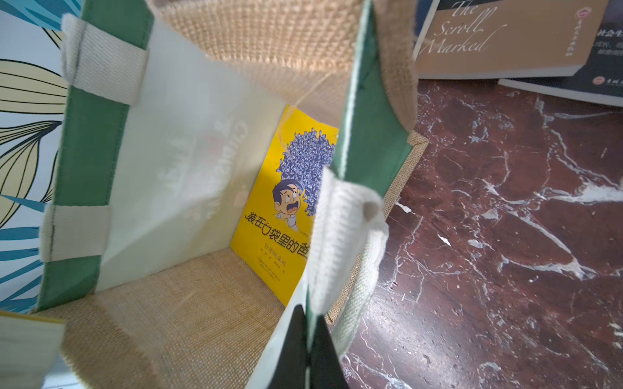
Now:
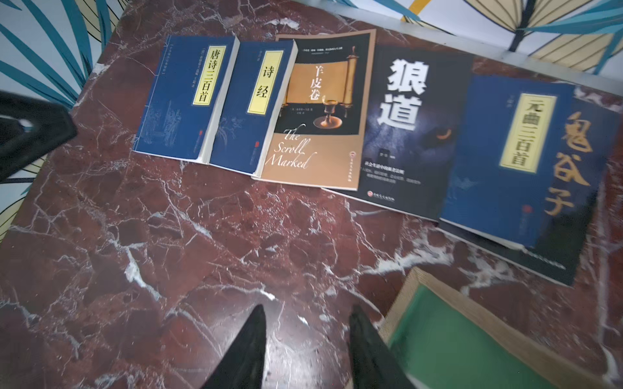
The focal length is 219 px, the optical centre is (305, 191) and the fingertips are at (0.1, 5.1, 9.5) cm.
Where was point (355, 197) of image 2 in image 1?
[560, 90]
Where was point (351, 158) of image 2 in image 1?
[579, 19]
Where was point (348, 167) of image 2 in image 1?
[570, 35]
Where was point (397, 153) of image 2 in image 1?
out of view
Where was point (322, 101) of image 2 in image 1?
out of view
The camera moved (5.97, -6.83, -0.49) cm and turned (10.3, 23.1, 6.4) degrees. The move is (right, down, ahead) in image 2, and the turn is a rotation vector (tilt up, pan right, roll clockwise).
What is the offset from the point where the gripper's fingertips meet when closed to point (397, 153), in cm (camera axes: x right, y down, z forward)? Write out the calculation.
Same point in image 1: out of view, so can't triangulate
Depth by eye: about 28.1 cm
Right of the camera: about 11.8 cm
Down from the camera: about -4.5 cm
Offset = (right, down, depth) - fingertips = (11.8, -4.5, 28.1) - (0.1, 5.1, 9.5) = (11.7, -9.6, 18.6) cm
Between the fingers? no
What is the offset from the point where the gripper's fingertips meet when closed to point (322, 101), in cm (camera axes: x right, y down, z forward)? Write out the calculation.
Same point in image 1: out of view, so can't triangulate
Depth by eye: about 30.2 cm
Right of the camera: about 2.3 cm
Down from the camera: about -11.5 cm
Offset = (right, down, depth) - fingertips = (2.3, -11.5, 30.2) - (0.1, 5.1, 9.5) = (2.2, -16.6, 20.7) cm
Between the fingers? no
